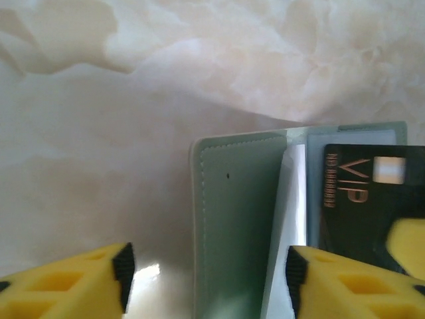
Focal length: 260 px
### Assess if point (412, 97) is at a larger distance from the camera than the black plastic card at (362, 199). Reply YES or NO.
YES.

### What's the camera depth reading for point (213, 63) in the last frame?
About 11.2 cm.

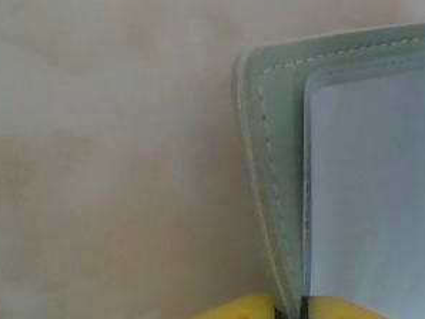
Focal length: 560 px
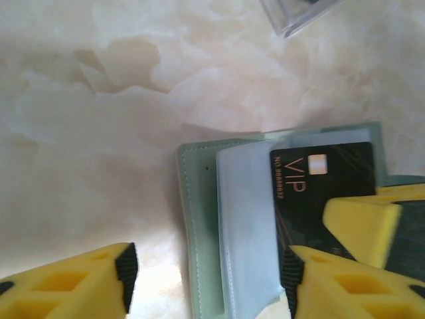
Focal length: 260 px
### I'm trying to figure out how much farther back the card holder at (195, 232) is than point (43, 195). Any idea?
About 2.7 cm.

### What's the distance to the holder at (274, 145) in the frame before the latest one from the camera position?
About 10.4 cm.

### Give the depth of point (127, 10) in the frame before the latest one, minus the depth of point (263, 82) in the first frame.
-2.8 cm.

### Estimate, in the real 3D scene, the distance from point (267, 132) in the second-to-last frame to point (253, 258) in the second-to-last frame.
About 2.5 cm.

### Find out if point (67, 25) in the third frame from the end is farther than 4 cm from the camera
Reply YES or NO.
YES.

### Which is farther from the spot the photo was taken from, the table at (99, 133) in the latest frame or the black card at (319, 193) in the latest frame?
The black card.

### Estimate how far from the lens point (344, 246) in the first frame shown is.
About 11.3 cm.

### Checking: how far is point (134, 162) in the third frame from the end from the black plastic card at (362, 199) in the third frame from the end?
About 9.6 cm.

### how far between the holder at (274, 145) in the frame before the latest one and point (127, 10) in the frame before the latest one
About 3.5 cm.

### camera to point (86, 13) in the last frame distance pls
About 11.9 cm.

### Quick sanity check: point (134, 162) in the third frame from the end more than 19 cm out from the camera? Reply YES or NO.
NO.

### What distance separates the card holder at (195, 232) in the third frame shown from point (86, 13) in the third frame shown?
About 12.0 cm.

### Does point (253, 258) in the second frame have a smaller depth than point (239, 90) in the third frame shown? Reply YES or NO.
YES.

